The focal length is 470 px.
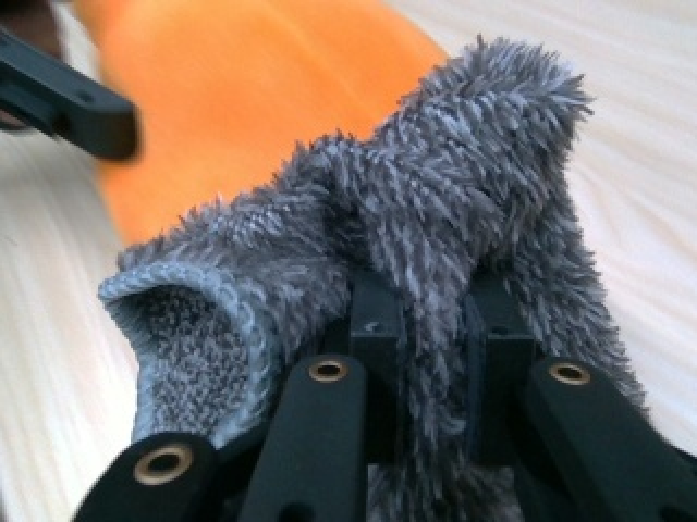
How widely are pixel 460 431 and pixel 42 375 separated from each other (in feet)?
0.620

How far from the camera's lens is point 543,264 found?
9.3 cm

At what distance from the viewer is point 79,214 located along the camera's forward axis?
0.258 m

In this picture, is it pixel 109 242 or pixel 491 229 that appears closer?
pixel 491 229

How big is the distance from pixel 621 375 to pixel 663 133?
173 millimetres

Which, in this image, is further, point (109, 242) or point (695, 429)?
point (109, 242)

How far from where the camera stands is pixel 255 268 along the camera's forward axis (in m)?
0.085

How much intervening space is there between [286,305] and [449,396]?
0.103 ft

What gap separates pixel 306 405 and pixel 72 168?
0.926ft

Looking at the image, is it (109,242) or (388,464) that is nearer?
(388,464)

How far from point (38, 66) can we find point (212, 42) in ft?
0.174

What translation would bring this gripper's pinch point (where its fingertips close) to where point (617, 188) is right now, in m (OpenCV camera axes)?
(0.102, -0.040, 0.087)

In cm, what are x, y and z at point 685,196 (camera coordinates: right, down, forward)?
(14.0, -2.7, 18.9)

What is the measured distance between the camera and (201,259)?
8.7 centimetres

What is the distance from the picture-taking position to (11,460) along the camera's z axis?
7.00 inches

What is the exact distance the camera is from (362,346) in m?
0.071

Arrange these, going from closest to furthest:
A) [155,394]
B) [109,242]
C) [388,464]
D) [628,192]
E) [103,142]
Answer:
[388,464] → [155,394] → [103,142] → [628,192] → [109,242]

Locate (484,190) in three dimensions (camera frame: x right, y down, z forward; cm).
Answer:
(2.4, -1.3, 8.4)

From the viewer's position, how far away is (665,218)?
185mm

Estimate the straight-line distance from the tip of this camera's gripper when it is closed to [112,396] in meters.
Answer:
0.136

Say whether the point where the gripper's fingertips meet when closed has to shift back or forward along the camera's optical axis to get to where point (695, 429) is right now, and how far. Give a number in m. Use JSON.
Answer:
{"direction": "forward", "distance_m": 0.026}

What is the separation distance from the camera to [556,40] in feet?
0.901

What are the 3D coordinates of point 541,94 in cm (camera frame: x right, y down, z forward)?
(3.5, -3.0, 8.3)

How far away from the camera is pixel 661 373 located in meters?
0.149

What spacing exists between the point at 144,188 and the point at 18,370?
131 millimetres

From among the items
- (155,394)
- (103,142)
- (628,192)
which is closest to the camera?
(155,394)

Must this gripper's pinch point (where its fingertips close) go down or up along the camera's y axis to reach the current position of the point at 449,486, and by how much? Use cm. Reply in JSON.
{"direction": "down", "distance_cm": 2.8}
